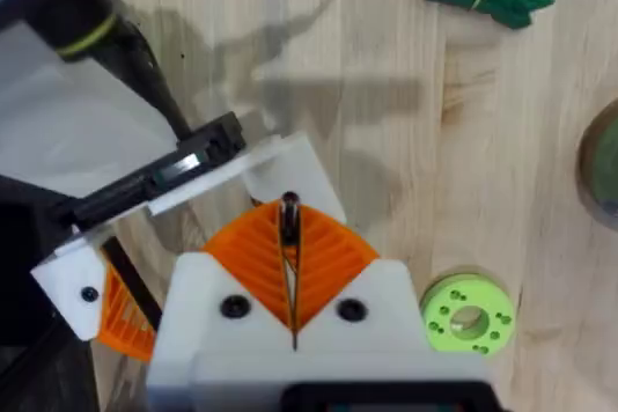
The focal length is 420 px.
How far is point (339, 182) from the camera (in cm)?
40.4
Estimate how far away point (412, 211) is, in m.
0.41
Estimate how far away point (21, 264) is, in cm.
137.0
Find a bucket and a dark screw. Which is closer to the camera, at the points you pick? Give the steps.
Bucket: at (615, 157), depth ≈ 33.9 cm
Dark screw: at (287, 213), depth ≈ 18.2 cm
Depths: 18.2 < 33.9
Closer to the camera: dark screw
